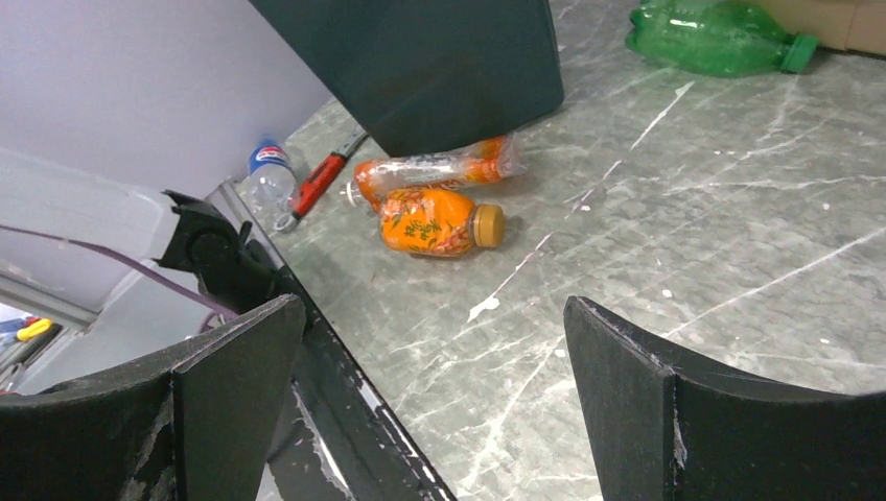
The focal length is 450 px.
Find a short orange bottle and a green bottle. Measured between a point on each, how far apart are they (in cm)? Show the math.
Short orange bottle: at (435, 224), depth ≈ 42.9 cm
Green bottle: at (718, 39), depth ≈ 41.3 cm
Difference in the image plane ≈ 31.2 cm
Depth difference = 42.9 - 41.3 = 1.6 cm
Distance = sqrt(difference in the image plane^2 + depth difference^2) = sqrt(31.2^2 + 1.6^2) = 31.2 cm
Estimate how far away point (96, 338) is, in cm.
66.0
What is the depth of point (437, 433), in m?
0.367
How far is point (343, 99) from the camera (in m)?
0.453
